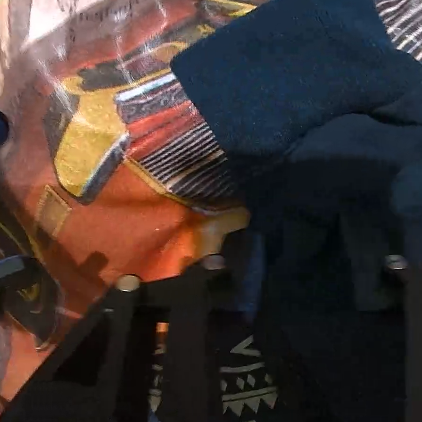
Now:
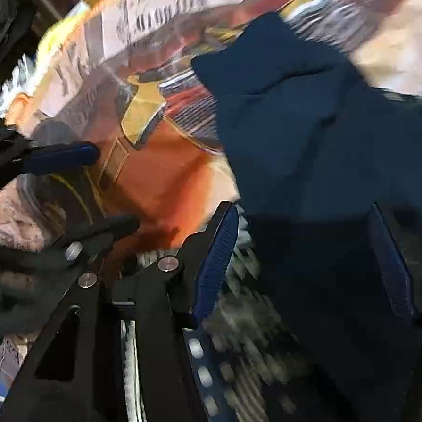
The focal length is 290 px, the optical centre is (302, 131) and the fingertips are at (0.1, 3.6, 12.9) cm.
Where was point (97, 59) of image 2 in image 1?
[19, 42]
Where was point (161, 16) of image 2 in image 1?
out of view
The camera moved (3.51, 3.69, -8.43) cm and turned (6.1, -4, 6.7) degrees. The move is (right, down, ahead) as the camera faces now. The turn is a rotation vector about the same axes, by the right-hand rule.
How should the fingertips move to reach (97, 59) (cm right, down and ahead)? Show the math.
In image 1: (19, 42)
Lens distortion: noticeable, but triangulation still works here
Corrected for the turn = (19, 42) rotated by (-6.1, 4, -6.7) degrees = (55, 109)
Shift in y = 109 - 59 = 50 px
Pixels from centre = 109 - 131 = -22 px
Depth = (focal length * move down - pixels from centre * move ahead) / shift = (290 * 3.69 - (-22) * (-8.43)) / 50 = (1070.1 - 185.46) / 50 = 884.64 / 50 = 17.7 cm
Right of the camera ~ -15.8 cm
Down from the camera ~ -5.5 cm
From the fingertips = (right, down, depth) - fingertips = (-15.8, -5.5, 17.7) - (0.1, 3.6, 12.9) = (-15.9, -9.1, 4.8) cm
Between the fingers? no
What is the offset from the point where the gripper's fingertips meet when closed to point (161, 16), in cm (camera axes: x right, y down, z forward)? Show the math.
In image 1: out of view, so can't triangulate
Depth by eye ~ 19.5 cm
Right of the camera ~ -11.0 cm
Down from the camera ~ -9.0 cm
From the fingertips = (right, down, depth) - fingertips = (-11.0, -9.0, 19.5) - (0.1, 3.6, 12.9) = (-11.1, -12.6, 6.6) cm
Between the fingers? no
